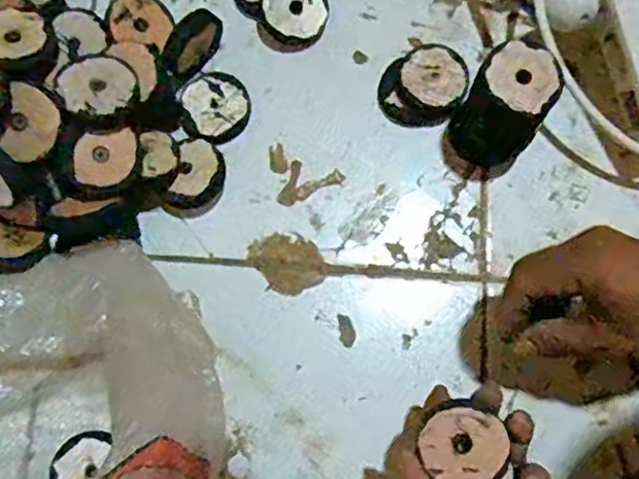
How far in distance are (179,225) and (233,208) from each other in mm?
39

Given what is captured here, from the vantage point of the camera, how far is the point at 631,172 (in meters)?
0.498

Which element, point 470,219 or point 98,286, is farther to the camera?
point 470,219

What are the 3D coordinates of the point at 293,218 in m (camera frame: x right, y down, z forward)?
(-0.019, -0.015, 0.489)

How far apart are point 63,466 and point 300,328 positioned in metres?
0.174

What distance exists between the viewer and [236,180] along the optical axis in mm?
491

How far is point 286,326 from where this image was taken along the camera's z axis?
1.551 feet

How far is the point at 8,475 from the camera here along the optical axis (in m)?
0.446

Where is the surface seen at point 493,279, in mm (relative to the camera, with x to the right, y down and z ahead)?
(122, 28, 481)

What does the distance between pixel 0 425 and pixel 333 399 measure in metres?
0.221

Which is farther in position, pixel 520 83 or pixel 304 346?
pixel 304 346

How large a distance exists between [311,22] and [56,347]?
288mm

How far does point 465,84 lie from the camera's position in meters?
0.484

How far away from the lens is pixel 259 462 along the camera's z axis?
45.1cm

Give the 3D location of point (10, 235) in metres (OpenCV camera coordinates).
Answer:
(-0.208, -0.003, 0.458)

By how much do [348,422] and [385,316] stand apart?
76 millimetres

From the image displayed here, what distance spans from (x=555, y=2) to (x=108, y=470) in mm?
395

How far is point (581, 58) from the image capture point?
466 millimetres

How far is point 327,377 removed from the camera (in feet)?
1.531

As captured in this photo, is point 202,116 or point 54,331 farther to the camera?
point 202,116

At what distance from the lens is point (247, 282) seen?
1.566 ft
